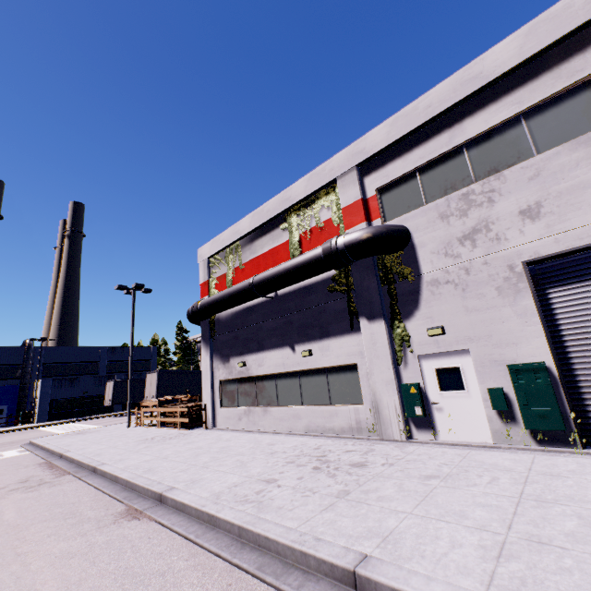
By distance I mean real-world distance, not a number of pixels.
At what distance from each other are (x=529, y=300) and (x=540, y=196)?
9.08 ft

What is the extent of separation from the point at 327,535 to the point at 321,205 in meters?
11.5

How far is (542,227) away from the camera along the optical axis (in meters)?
7.66

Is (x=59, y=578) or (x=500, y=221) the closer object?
(x=59, y=578)

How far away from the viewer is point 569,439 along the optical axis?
22.1 feet

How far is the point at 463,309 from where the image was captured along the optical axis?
342 inches

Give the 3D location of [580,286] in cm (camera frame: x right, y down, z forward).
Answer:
(700, -22, 726)

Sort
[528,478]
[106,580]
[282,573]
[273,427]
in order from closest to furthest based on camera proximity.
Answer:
[282,573]
[106,580]
[528,478]
[273,427]

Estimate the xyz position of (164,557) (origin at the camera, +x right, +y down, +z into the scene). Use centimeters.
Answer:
(-200, 401, 453)

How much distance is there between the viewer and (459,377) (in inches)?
339

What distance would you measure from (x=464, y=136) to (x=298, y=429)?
1216cm

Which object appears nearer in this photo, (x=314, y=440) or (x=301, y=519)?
(x=301, y=519)

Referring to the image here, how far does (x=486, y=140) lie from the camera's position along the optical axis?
893 centimetres

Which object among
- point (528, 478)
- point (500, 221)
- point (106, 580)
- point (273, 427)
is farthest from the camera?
point (273, 427)

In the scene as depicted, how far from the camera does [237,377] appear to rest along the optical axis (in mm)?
15492

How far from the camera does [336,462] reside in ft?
24.4

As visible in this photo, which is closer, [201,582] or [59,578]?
[201,582]

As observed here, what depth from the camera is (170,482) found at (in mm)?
7254

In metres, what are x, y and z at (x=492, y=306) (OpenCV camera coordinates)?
(5.47, 0.29, 8.20)

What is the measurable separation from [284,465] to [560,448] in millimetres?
6560

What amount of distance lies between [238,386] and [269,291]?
18.9 ft

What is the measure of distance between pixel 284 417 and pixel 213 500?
7.38 metres

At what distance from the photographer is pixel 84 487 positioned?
28.1 ft
